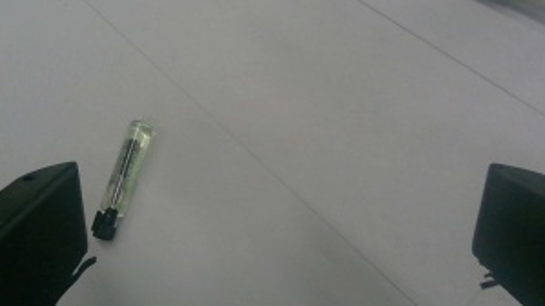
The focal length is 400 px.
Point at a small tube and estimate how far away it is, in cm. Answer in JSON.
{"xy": [115, 201], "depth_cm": 16.1}
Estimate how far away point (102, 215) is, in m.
0.16
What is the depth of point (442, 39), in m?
0.18
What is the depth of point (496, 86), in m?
0.17
